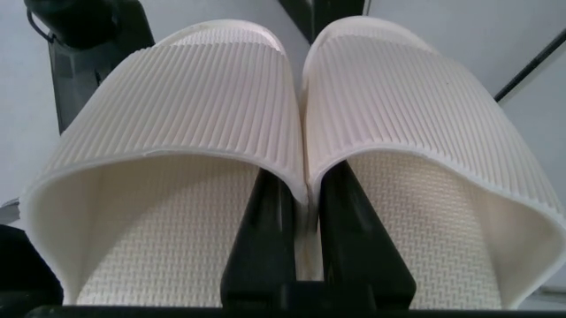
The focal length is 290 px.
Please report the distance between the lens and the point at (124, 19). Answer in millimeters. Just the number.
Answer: 393
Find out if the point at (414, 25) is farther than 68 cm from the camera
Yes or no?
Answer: no
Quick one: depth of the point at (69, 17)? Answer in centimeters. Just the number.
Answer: 34.5
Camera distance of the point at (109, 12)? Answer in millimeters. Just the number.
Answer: 375
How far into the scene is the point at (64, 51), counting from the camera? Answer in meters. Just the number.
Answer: 0.386
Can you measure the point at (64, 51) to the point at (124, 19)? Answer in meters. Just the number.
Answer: 0.091
